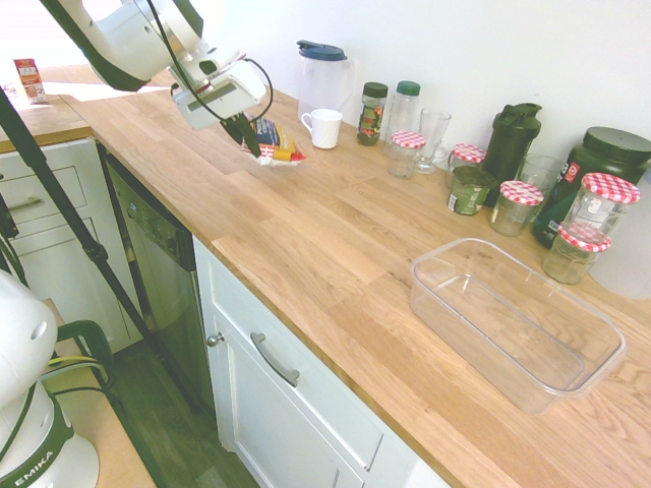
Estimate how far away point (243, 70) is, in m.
0.688
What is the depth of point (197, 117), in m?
0.788
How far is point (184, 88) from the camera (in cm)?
71.5
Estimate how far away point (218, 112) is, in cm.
75.6
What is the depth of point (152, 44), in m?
0.577
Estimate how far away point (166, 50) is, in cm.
59.1
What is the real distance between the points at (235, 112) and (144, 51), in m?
0.192
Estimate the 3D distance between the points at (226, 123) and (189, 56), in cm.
13.8
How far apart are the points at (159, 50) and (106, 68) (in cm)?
7.9
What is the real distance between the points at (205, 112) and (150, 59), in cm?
18.4
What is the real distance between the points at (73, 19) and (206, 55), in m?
0.238
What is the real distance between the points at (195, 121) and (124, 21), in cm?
24.7
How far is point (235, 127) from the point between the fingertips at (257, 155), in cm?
7.4
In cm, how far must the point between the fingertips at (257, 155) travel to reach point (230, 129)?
7.4
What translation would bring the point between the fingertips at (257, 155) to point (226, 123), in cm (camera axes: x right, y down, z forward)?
-5.4, -5.2, -4.6
